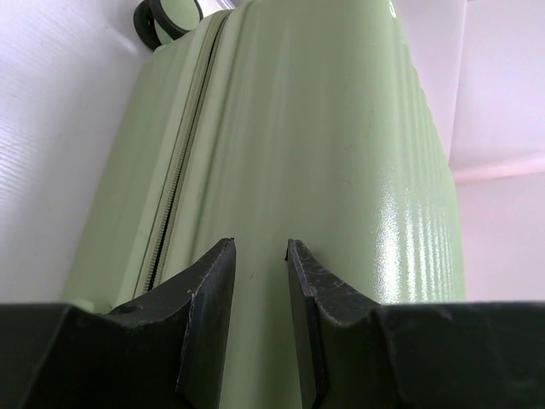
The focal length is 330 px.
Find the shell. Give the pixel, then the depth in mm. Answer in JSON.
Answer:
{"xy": [324, 170], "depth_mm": 156}

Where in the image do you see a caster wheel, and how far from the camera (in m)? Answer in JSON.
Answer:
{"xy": [166, 15], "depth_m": 0.318}

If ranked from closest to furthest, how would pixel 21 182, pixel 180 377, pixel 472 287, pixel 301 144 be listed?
1. pixel 180 377
2. pixel 301 144
3. pixel 21 182
4. pixel 472 287

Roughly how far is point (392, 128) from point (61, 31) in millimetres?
275

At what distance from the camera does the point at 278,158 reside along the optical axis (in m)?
0.165

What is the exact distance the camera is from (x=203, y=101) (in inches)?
8.14

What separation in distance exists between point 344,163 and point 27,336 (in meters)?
0.140

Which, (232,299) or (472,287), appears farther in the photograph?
(472,287)

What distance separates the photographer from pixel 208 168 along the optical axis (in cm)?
18.3

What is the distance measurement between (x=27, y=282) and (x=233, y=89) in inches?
7.92

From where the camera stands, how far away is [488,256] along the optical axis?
0.884m

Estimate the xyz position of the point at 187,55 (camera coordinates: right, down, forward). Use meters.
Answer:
(-0.061, -0.105, 0.228)

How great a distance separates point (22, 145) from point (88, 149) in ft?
0.159

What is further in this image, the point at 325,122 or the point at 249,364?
the point at 325,122

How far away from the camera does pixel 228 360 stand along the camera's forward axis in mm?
132

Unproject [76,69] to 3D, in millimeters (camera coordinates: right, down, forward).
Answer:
(-169, -118, 279)

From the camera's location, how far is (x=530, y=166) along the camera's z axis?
2.889 feet

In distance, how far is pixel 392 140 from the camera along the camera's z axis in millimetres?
178

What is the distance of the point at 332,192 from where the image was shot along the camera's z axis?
0.151m
